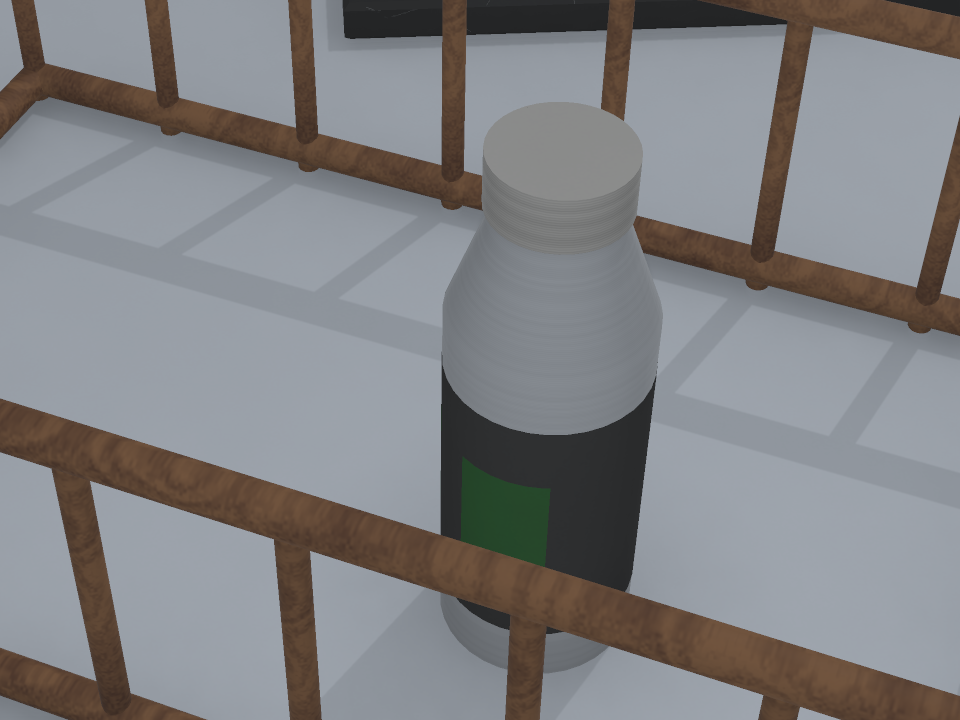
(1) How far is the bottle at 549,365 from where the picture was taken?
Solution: 0.356m
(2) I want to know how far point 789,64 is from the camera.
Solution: 0.465m
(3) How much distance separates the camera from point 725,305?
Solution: 0.514m
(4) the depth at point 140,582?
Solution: 0.440m
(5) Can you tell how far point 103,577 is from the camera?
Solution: 0.370m
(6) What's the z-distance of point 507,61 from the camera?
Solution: 0.595m
